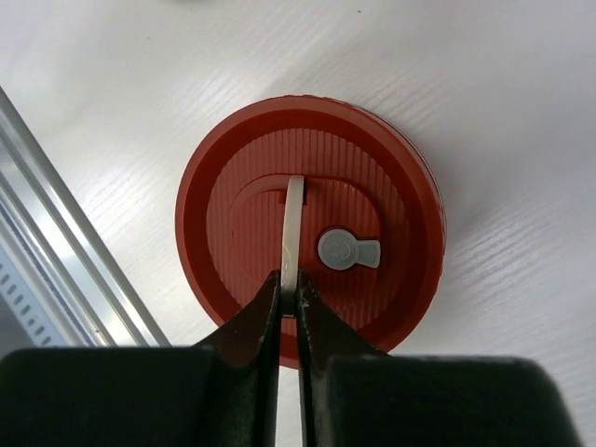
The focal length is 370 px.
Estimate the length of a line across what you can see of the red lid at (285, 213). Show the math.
Physical size ≈ 11.0 cm
Edge pixels: (178, 196), (444, 238)
Size in pixels = √((444 − 178)² + (238 − 196)²) = 269 px
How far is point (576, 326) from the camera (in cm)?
17.3
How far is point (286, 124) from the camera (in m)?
0.140
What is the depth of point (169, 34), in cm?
21.7
